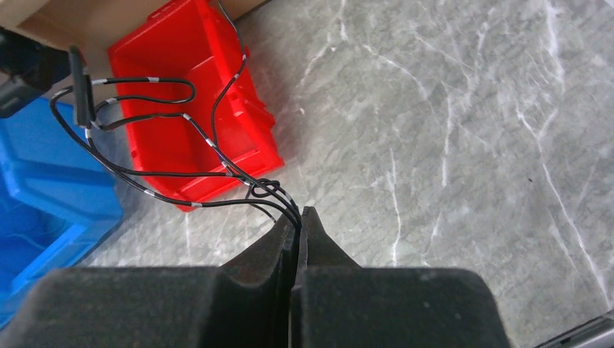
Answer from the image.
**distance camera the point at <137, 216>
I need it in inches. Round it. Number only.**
15

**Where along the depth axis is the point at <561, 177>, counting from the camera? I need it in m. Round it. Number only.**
0.25

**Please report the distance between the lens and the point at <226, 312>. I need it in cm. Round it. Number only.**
4

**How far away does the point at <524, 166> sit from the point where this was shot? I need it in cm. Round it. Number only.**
26

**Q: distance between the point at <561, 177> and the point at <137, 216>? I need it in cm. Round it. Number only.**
43

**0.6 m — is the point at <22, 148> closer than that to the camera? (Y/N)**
Y.

